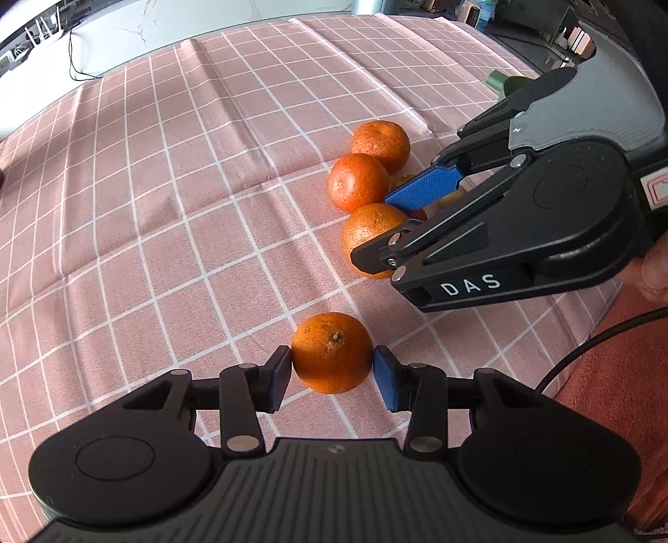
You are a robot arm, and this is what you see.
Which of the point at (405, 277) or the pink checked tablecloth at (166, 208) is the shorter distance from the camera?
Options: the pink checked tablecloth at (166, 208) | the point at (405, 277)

the point at (405, 277)

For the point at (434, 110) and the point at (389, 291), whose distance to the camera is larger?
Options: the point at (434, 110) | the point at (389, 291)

the point at (434, 110)

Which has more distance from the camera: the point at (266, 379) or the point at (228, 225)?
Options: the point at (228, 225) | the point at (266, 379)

the point at (228, 225)

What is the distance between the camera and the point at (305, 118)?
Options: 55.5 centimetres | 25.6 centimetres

25.6 centimetres

